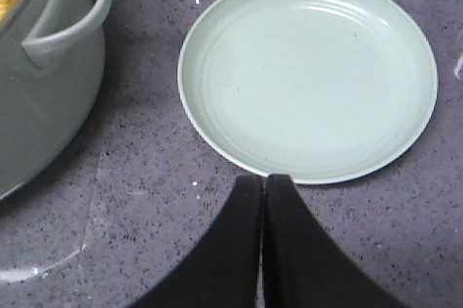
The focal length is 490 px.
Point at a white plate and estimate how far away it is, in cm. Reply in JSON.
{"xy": [309, 80], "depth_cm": 39.0}
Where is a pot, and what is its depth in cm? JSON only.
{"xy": [25, 88], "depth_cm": 28.3}
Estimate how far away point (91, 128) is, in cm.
38.0
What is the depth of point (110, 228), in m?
0.34
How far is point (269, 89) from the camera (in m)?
0.39
